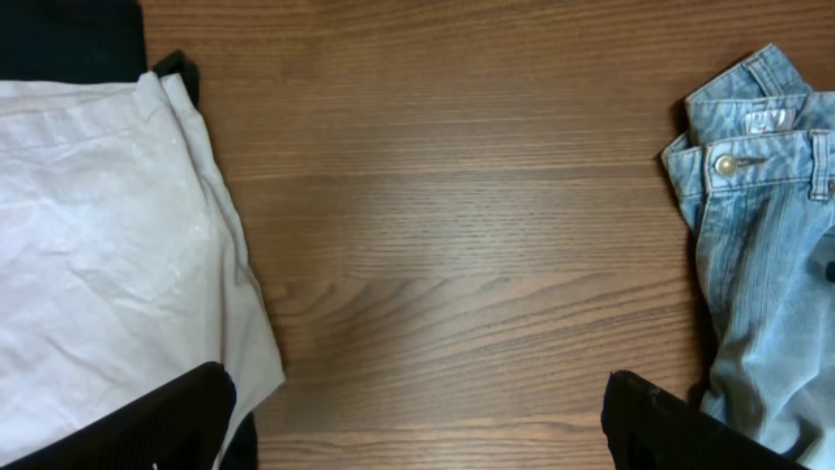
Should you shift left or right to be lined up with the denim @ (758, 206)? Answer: My answer: right.
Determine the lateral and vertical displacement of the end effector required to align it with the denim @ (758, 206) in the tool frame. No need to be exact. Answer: Shift 28 centimetres to the right and 6 centimetres down.
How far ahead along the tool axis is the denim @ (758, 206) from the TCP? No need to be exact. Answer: Close to 25 centimetres.
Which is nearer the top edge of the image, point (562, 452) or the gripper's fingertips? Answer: The gripper's fingertips are nearer the top of the image than point (562, 452).
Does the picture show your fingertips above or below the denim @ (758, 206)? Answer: In the picture, the fingertips are below the denim @ (758, 206).
